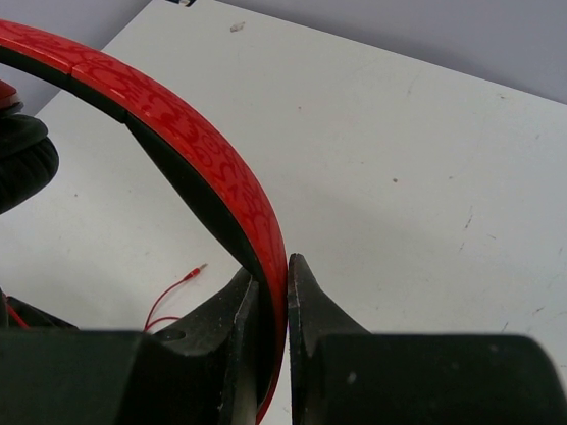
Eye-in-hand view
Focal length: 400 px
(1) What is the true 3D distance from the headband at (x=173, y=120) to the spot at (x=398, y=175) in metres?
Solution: Around 0.497 metres, point to point.
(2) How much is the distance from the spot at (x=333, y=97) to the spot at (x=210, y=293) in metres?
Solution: 0.366 metres
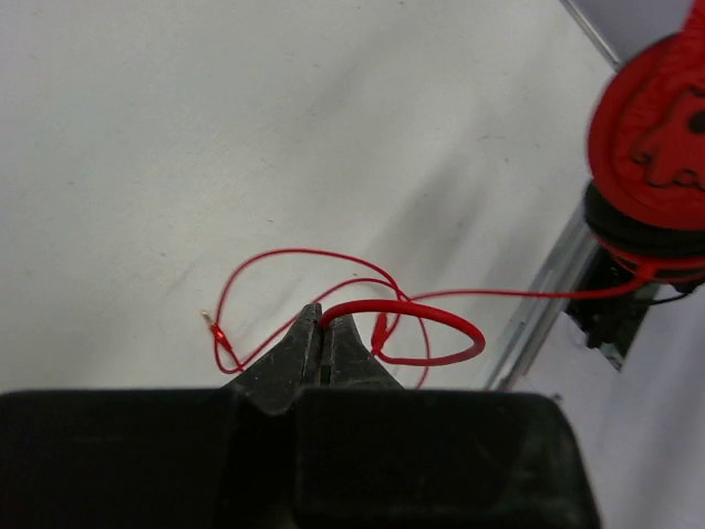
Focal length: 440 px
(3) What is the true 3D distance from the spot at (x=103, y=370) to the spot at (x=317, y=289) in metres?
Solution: Around 0.174 metres, point to point.
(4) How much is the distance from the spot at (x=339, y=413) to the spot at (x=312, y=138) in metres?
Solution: 0.382 metres
